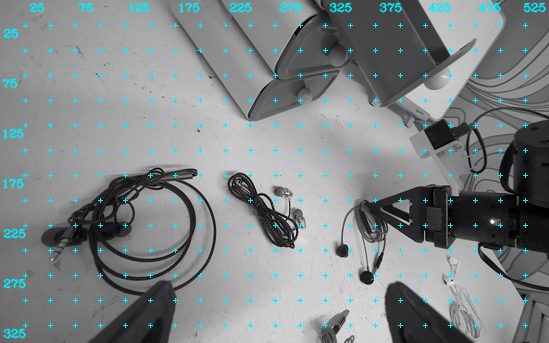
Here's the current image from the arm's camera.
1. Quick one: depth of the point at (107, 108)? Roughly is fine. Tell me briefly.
0.21 metres from the camera.
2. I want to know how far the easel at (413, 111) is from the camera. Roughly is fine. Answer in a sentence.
Its depth is about 0.57 metres.
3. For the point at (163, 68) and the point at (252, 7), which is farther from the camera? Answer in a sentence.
The point at (163, 68) is deeper.
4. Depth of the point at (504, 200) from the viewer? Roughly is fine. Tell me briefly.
About 0.23 metres.
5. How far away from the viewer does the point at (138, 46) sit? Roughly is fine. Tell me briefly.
About 0.27 metres.
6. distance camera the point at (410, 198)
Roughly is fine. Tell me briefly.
About 0.28 metres from the camera.
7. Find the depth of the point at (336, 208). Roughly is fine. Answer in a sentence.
The depth is 0.31 metres.
